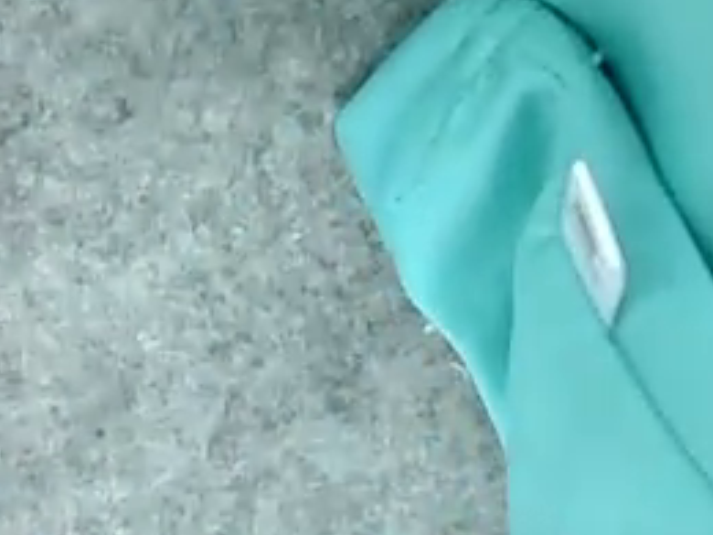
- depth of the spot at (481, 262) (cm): 18.0
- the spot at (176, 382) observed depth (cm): 18.6
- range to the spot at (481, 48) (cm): 17.6
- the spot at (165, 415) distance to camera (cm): 18.7
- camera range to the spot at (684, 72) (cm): 18.2
